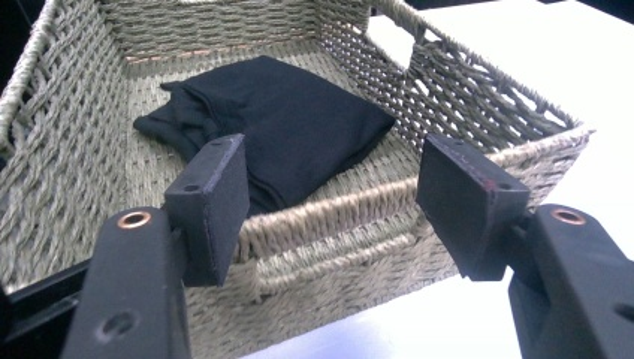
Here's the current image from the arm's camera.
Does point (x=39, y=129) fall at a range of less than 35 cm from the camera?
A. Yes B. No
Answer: A
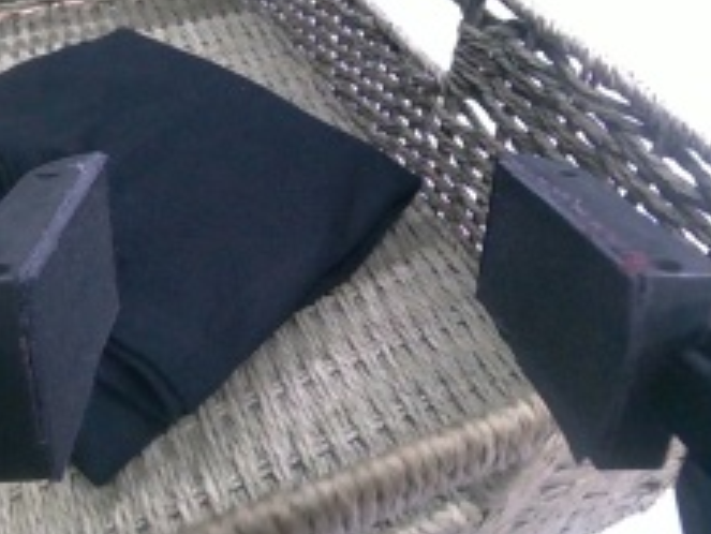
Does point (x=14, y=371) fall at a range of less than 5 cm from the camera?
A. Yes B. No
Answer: B
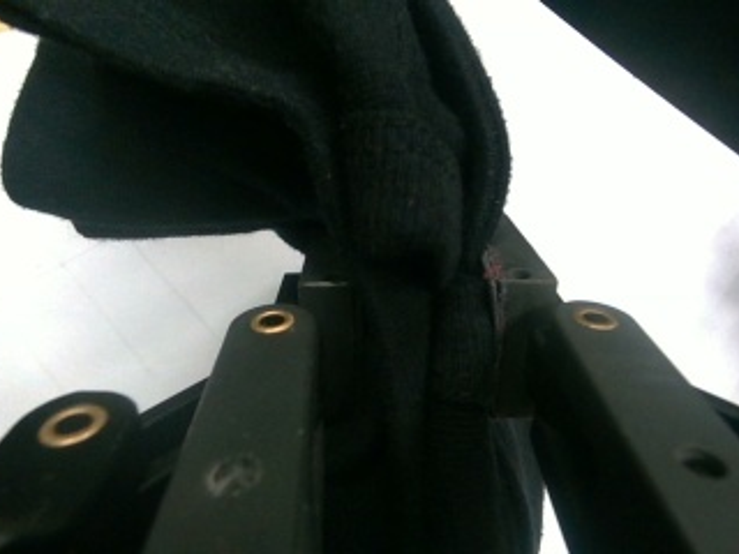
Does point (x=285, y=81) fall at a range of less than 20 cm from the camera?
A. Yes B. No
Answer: A
